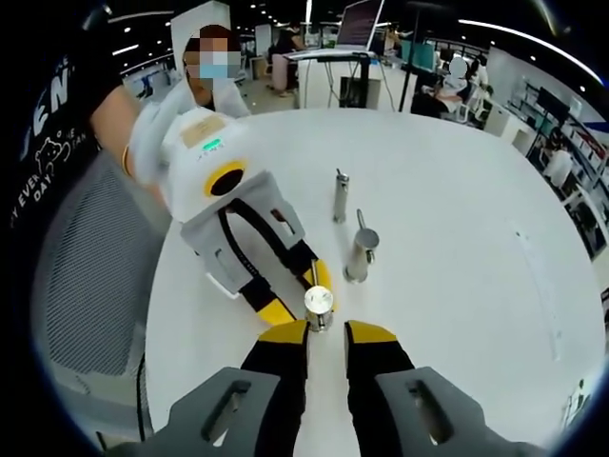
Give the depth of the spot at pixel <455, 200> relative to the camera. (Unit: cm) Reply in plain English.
From the viewpoint of this photo, the spot at pixel <455, 200> is 27.2 centimetres away.
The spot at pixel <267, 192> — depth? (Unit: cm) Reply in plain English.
From the lens, the spot at pixel <267, 192> is about 15.4 centimetres away.
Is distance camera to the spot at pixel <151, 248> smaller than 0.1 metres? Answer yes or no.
No.
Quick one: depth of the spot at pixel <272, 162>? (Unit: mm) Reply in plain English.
From the lens, the spot at pixel <272, 162> is about 323 millimetres away.
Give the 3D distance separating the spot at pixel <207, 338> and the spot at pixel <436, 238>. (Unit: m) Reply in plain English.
The spot at pixel <207, 338> and the spot at pixel <436, 238> are 0.287 metres apart.
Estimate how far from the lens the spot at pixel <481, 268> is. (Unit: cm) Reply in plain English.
In camera coordinates, the spot at pixel <481, 268> has a depth of 19.8 centimetres.
